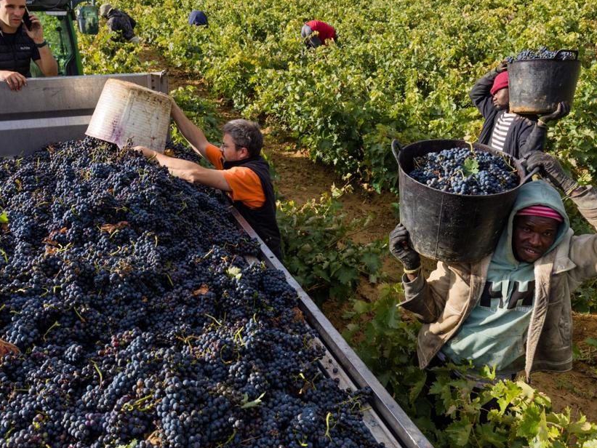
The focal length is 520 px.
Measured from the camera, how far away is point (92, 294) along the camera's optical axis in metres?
2.14

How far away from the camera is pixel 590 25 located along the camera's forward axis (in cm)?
1378

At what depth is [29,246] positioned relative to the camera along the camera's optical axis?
2.42 metres

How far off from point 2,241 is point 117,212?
1.84 feet

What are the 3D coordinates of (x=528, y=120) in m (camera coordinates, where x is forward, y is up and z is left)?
(4.24, 0.83, -1.82)

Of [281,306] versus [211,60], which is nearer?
[281,306]

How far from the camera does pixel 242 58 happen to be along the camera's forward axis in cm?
889

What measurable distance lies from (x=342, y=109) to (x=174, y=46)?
6.05m

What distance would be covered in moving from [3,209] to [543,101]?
372cm

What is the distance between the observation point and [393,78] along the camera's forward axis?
868cm

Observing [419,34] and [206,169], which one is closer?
[206,169]

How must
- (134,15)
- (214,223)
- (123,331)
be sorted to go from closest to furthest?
1. (123,331)
2. (214,223)
3. (134,15)

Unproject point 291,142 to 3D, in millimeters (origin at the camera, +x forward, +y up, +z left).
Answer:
(8542, 1358, 117)

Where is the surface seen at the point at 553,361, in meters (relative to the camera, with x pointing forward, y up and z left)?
(2.59, -0.65, -1.20)

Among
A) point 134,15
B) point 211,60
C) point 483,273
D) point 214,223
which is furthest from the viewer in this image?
point 134,15

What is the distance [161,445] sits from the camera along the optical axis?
157 cm

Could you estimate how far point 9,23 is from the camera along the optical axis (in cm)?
404

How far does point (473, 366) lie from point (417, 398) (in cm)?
33

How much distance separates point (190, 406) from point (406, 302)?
1.36 meters

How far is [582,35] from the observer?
41.9 feet

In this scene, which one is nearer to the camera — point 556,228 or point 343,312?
point 556,228

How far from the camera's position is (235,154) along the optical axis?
3.45 metres

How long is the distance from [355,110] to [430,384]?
14.8 ft
